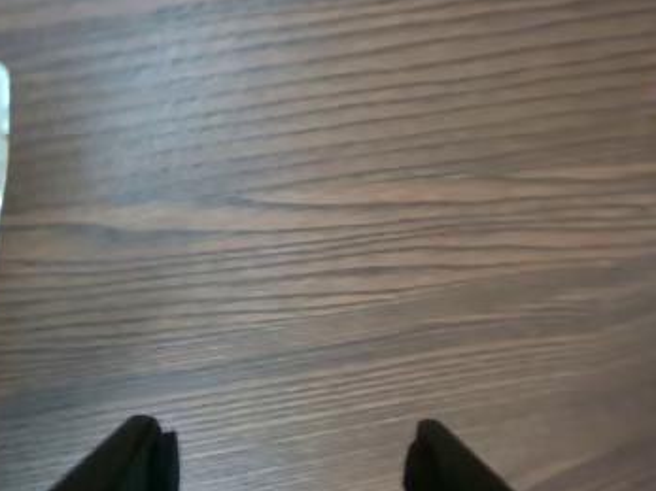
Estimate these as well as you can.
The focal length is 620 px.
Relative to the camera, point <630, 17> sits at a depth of 13.1 in.
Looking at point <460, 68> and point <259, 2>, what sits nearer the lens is point <259, 2>.
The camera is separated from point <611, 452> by 14.6 in.
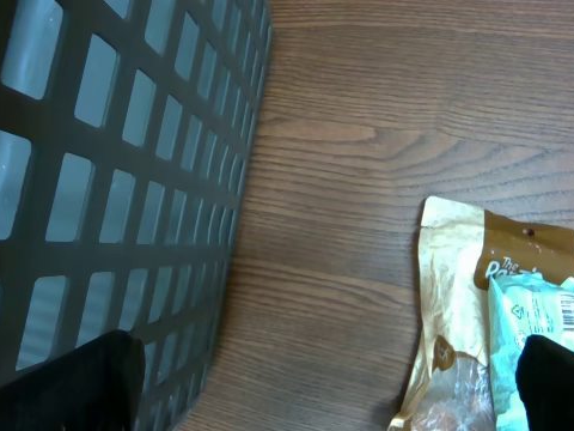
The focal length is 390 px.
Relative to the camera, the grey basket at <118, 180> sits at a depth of 5.7 in.
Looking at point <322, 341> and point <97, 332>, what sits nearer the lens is point <97, 332>.
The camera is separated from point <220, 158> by 9.8 in.
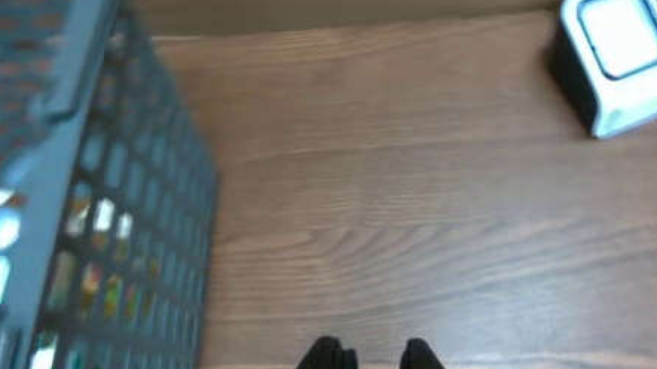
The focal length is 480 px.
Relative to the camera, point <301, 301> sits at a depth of 17.7 in.
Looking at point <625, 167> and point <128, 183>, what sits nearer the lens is point <128, 183>.
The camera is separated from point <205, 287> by 18.5 in.
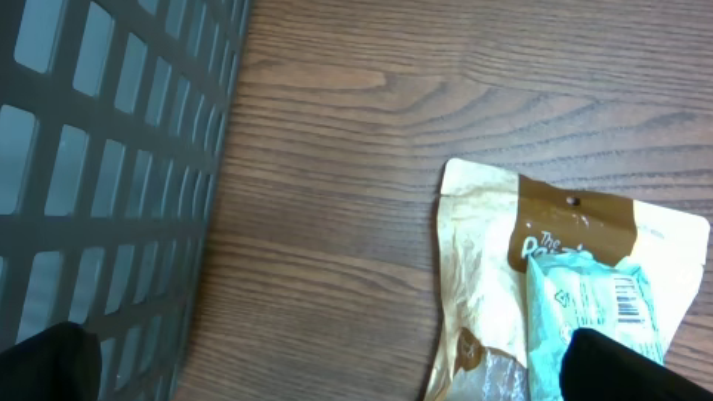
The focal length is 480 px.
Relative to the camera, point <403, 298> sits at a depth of 12.1 in.
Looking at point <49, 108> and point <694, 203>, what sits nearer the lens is point <49, 108>.
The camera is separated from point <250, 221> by 12.5 in.
